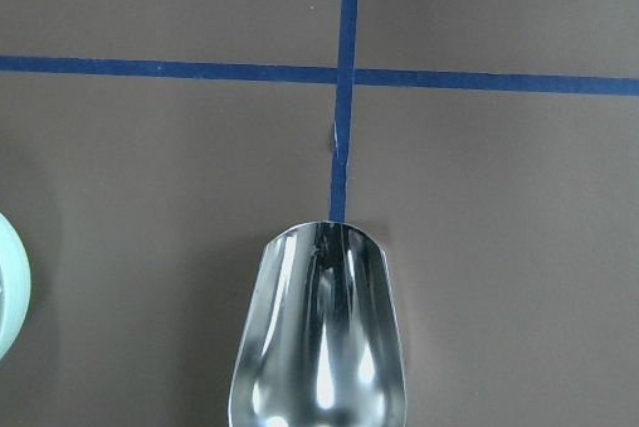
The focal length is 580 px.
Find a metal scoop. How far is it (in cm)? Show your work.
Location: (317, 392)
Edge pixels: (242, 341), (399, 341)
Span in pixels = 399 - 242 = 157 px
Physical span ~ 9.1 cm
Distance from the camera = focal length * physical span / span in pixels = 580 * 9.1 / 157 = 33.6 cm
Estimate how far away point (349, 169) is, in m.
0.358
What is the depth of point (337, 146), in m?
0.359
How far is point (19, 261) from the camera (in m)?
0.361
